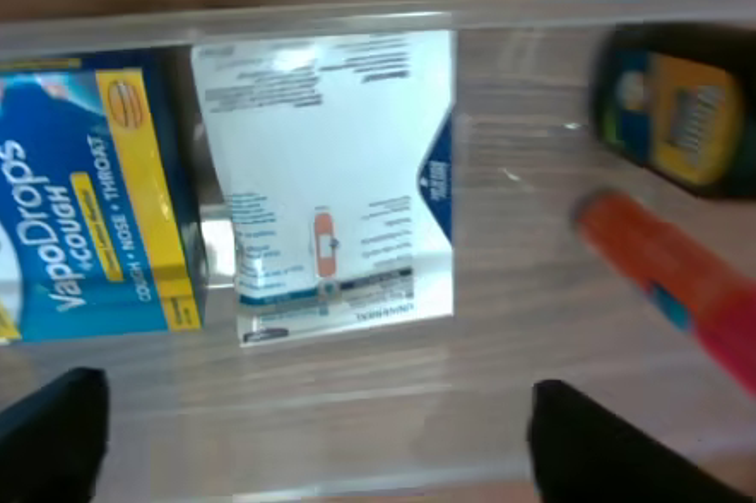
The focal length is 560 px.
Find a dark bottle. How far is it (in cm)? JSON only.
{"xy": [722, 108], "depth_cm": 15.7}
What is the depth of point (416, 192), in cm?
18.9
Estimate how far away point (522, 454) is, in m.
0.304
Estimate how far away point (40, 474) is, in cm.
7.3
